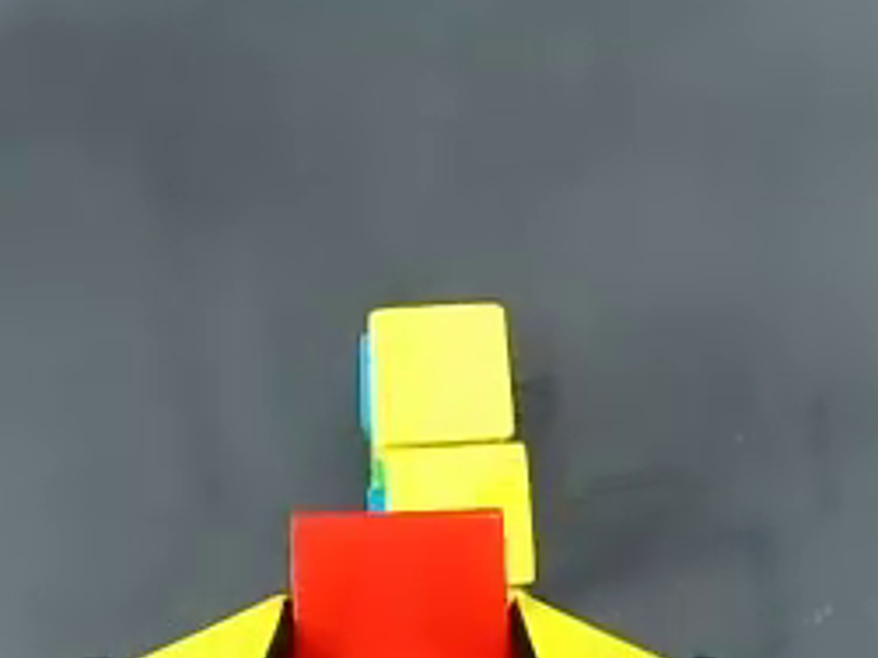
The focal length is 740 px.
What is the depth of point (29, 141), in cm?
27.5
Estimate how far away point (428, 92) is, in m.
0.284
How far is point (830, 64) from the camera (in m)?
0.299
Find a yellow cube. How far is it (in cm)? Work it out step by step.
Position in the image: (442, 379)
Endpoints: (368, 380), (508, 370)
Apparent span = √((508 − 368)² + (380 − 370)²) = 140 px
Physical span ≈ 3.0 cm
Depth = focal length × physical span ÷ apparent span = 740 × 3.0 ÷ 140 = 15.9 cm
